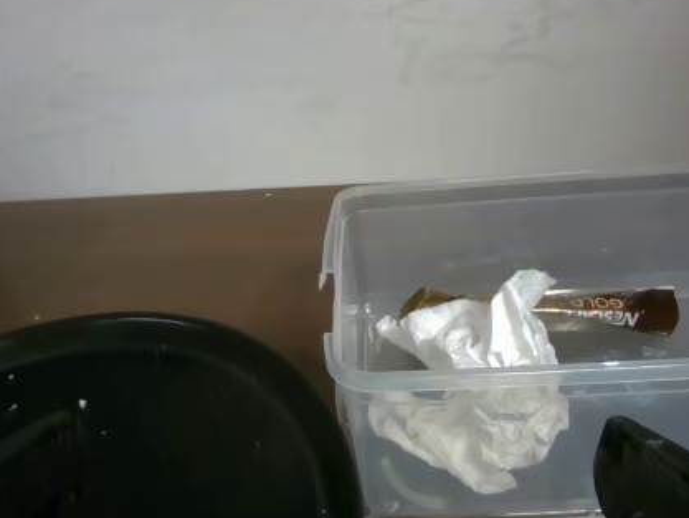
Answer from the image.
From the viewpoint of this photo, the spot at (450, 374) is 20.1 centimetres away.
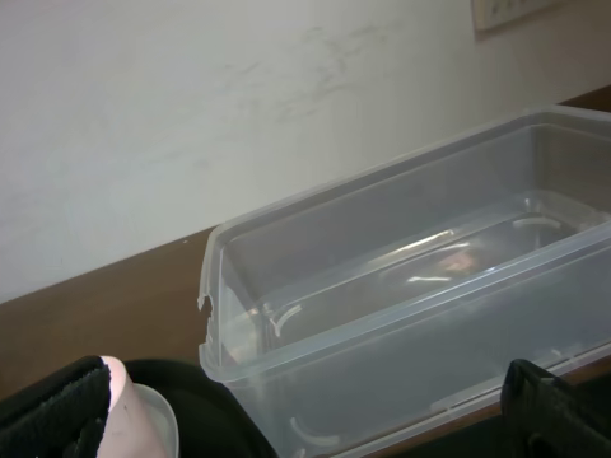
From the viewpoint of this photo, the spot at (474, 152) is 37.8 centimetres away.
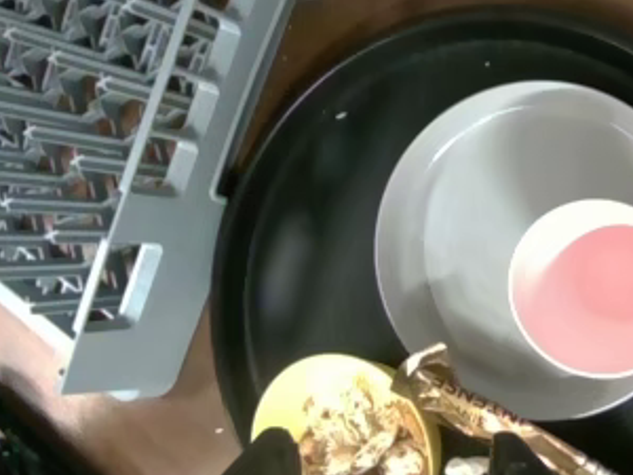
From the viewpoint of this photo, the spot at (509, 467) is 8.0 centimetres away.
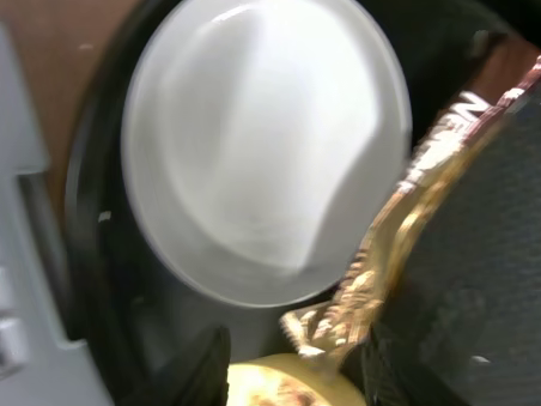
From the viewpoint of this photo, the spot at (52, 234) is 33.7 centimetres away.
